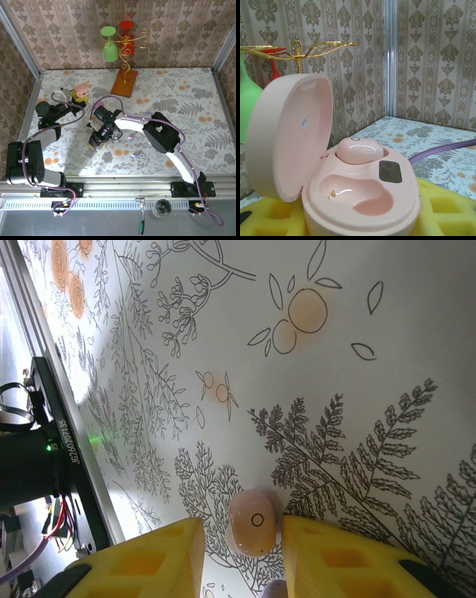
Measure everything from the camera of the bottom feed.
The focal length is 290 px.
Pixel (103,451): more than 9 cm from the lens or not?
yes
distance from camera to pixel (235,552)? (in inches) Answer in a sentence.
From the lens, pixel (235,552) is about 4.6 in away.
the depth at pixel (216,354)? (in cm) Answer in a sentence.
The distance from the camera to pixel (216,354) is 10.8 cm.
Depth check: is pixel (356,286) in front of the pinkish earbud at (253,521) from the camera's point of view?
yes
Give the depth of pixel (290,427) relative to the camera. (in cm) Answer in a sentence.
Measured from the camera, pixel (290,427) is 9.0 cm away.
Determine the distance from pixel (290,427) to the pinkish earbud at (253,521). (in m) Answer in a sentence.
Measured point to point, pixel (290,427) and the pinkish earbud at (253,521) are 0.032 m apart.
